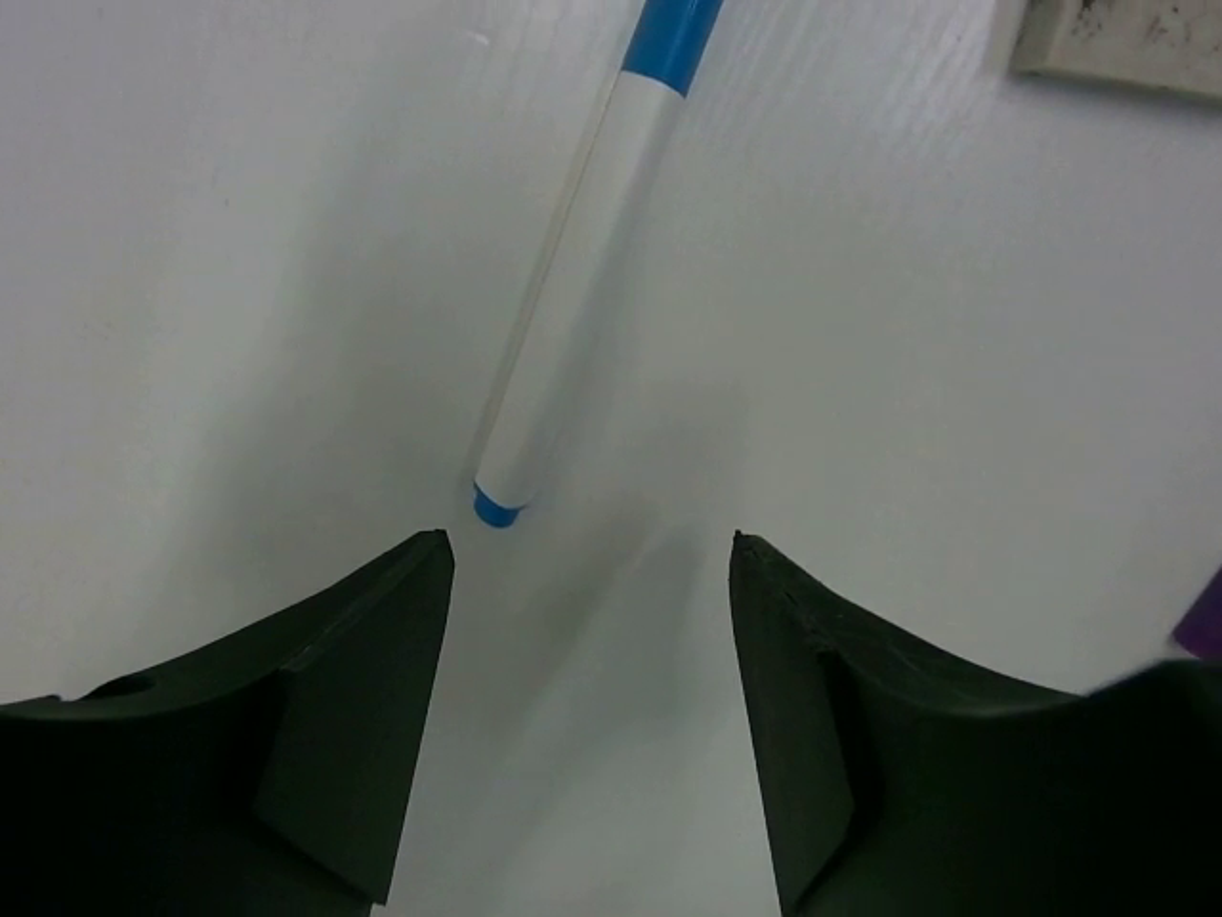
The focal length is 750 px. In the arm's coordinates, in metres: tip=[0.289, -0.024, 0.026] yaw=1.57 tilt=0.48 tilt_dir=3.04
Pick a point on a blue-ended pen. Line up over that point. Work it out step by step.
Blue-ended pen: pixel (527, 405)
Where the gripper would land: (582, 503)
Error right in the image ~ -0.011 m
Error up in the image ~ 0.025 m
Image right, in the arm's axes = (cos(yaw), sin(yaw)) = (cos(1.57), sin(1.57)) = (0.001, 1.000)
Image up, in the arm's axes = (-sin(yaw), cos(yaw)) = (-1.000, 0.001)
Move = error right * image right + error up * image up = -0.011 * (0.001, 1.000) + 0.025 * (-1.000, 0.001) = (-0.025, -0.011) m
New position = tip + move = (0.289, -0.024) + (-0.025, -0.011) = (0.264, -0.035) m
Length of the move = sqrt((-0.025)**2 + (-0.011)**2) = 0.027 m
Lined up to begin with (within 0.02 m)? 0.027 >= 0.02, so no
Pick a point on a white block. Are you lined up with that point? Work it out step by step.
White block: pixel (1135, 42)
Where the gripper would land: (582, 503)
Error right in the image ~ 0.102 m
Error up in the image ~ 0.092 m
Image right, in the arm's axes = (cos(yaw), sin(yaw)) = (cos(1.57), sin(1.57)) = (0.001, 1.000)
Image up, in the arm's axes = (-sin(yaw), cos(yaw)) = (-1.000, 0.001)
Move = error right * image right + error up * image up = 0.102 * (0.001, 1.000) + 0.092 * (-1.000, 0.001) = (-0.092, 0.102) m
New position = tip + move = (0.289, -0.024) + (-0.092, 0.102) = (0.197, 0.078) m
Length of the move = sqrt((-0.092)**2 + 0.102**2) = 0.137 m
Lined up (within 0.02 m)? 0.137 >= 0.02, so no
